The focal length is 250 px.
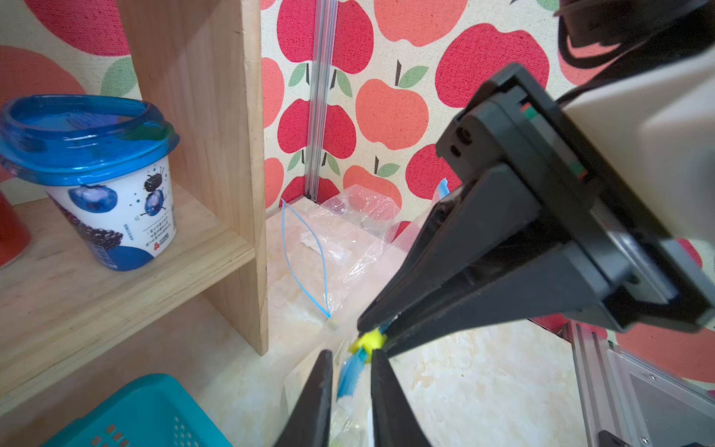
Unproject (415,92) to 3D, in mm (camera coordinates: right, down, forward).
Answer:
(134, -255, 535)

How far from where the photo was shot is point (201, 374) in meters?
0.352

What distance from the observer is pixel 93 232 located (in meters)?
0.180

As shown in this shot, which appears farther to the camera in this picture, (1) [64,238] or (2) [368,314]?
(1) [64,238]

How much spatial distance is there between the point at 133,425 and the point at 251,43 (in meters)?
0.343

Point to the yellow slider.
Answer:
(367, 340)

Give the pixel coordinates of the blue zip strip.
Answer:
(348, 376)

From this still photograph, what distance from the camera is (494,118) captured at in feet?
0.262

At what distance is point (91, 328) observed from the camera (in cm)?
17.5

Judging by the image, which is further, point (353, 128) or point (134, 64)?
point (353, 128)

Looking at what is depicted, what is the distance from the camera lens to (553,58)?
0.400 meters

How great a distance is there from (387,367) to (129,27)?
360 millimetres

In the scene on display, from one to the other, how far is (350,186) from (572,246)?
67.2cm

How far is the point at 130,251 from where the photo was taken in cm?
20.2

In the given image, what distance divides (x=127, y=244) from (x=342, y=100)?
55.8cm

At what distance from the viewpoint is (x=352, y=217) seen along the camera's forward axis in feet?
2.197

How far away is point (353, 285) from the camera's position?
524 mm

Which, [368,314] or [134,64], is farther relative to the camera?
[134,64]

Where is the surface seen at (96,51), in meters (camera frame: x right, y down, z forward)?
(-0.319, -0.195, 0.310)
